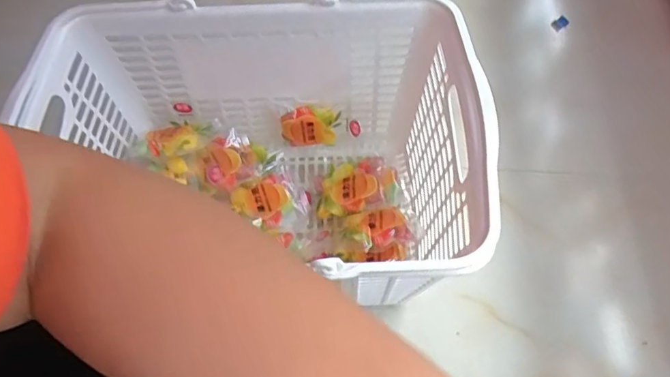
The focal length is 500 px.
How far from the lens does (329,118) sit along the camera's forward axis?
63.8 centimetres

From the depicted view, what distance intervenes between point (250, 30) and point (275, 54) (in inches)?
1.58

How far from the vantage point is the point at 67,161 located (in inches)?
7.64

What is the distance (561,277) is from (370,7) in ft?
1.307

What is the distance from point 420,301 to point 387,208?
0.114m

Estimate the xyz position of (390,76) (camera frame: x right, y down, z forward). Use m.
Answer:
(0.067, -0.133, 0.601)

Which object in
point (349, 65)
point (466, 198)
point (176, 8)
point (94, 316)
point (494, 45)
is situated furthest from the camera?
point (494, 45)

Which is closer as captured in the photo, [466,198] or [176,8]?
[466,198]

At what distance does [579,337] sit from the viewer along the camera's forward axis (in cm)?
59.8

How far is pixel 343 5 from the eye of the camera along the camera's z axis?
20.82 inches

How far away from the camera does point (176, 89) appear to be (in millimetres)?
633

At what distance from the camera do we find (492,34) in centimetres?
105.1

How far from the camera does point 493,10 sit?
1052 mm

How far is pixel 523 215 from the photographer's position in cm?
65.3

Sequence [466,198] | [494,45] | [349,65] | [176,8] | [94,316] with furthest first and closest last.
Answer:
[494,45] → [349,65] → [176,8] → [466,198] → [94,316]

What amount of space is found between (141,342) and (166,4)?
436 millimetres

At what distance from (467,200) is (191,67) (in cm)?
36.1

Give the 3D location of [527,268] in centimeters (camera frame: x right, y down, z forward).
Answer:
(24.0, 10.0, 63.3)

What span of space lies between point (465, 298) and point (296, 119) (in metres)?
0.300

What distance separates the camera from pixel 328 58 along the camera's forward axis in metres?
0.587

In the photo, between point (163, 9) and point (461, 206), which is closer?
point (461, 206)

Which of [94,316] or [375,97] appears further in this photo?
[375,97]

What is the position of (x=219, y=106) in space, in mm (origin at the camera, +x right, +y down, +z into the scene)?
(-148, -106, 643)
